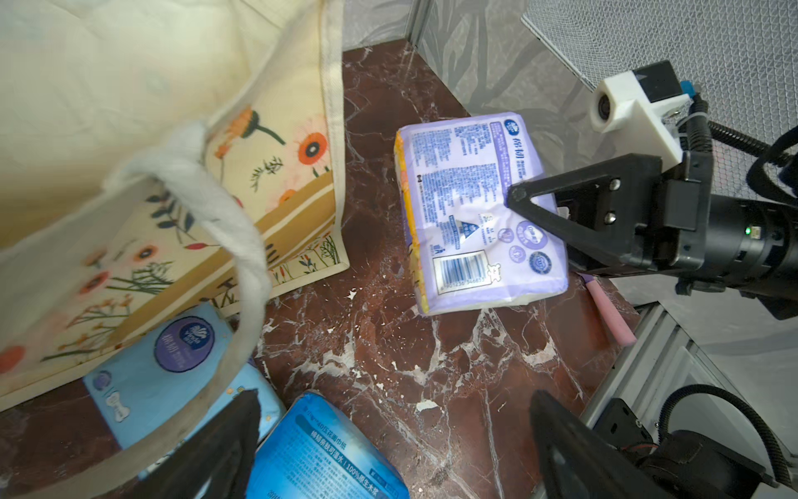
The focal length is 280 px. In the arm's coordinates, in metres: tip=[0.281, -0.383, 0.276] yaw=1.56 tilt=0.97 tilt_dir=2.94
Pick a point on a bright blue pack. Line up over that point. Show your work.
Bright blue pack: pixel (317, 460)
Where the gripper would land: (337, 404)
Gap right in the image ~ -0.019 m
Gap up in the image ~ -0.039 m
Image right, in the arm's axes = (cos(yaw), sin(yaw)) = (cos(1.56), sin(1.56)) = (0.011, 1.000)
Image up, in the arm's axes = (-sin(yaw), cos(yaw)) = (-1.000, 0.011)
Move = gap right * image right + gap up * image up = -0.019 * (0.011, 1.000) + (-0.039) * (-1.000, 0.011) = (0.039, -0.019) m
Target = tip + move = (0.281, -0.383) + (0.039, -0.019) = (0.320, -0.402) m
Length of the move = sqrt(0.039**2 + (-0.019)**2) = 0.043 m
Lined up to begin with (within 0.02 m)? 0.043 >= 0.02, so no
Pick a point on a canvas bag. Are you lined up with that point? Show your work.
Canvas bag: pixel (126, 260)
Where the gripper would land: (337, 404)
Gap right in the image ~ -0.126 m
Gap up in the image ~ 0.061 m
Image right, in the arm's axes = (cos(yaw), sin(yaw)) = (cos(1.56), sin(1.56)) = (0.011, 1.000)
Image up, in the arm's axes = (-sin(yaw), cos(yaw)) = (-1.000, 0.011)
Move = gap right * image right + gap up * image up = -0.126 * (0.011, 1.000) + 0.061 * (-1.000, 0.011) = (-0.062, -0.125) m
Target = tip + move = (0.281, -0.383) + (-0.062, -0.125) = (0.219, -0.508) m
Length of the move = sqrt((-0.062)**2 + (-0.125)**2) = 0.140 m
Lined up (within 0.02 m)? 0.140 >= 0.02, so no
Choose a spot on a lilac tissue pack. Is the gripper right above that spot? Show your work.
Lilac tissue pack: pixel (486, 260)
Where the gripper would land: (337, 404)
Gap right in the image ~ 0.077 m
Gap up in the image ~ 0.081 m
Image right, in the arm's axes = (cos(yaw), sin(yaw)) = (cos(1.56), sin(1.56)) = (0.011, 1.000)
Image up, in the arm's axes = (-sin(yaw), cos(yaw)) = (-1.000, 0.011)
Move = gap right * image right + gap up * image up = 0.077 * (0.011, 1.000) + 0.081 * (-1.000, 0.011) = (-0.080, 0.078) m
Target = tip + move = (0.281, -0.383) + (-0.080, 0.078) = (0.201, -0.305) m
Length of the move = sqrt((-0.080)**2 + 0.078**2) = 0.112 m
Lined up (within 0.02 m)? 0.112 >= 0.02, so no
